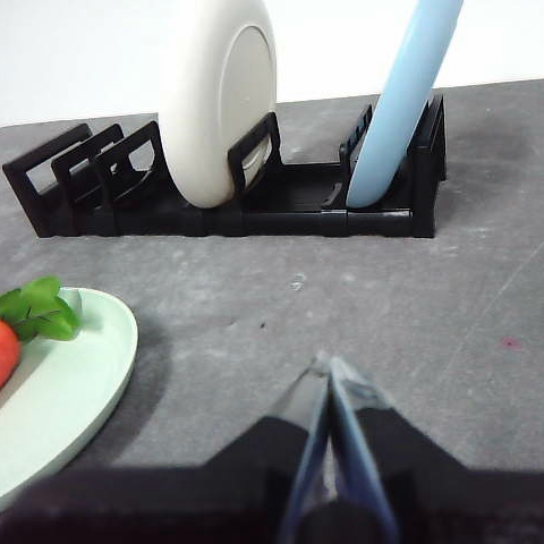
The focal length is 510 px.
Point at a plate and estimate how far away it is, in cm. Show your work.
Location: (404, 99)
Edge pixels: (382, 94), (423, 110)
Size in pixels = √((423 − 382)² + (110 − 94)²) = 44 px
True size ≈ 2.9 cm
Distance = focal length × true size / size in pixels = 510 × 2.9 / 44 = 33.6 cm
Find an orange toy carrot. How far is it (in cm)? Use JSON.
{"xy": [31, 311], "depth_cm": 35.2}
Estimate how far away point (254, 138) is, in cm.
45.5
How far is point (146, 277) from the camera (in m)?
0.423
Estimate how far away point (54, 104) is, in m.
0.889
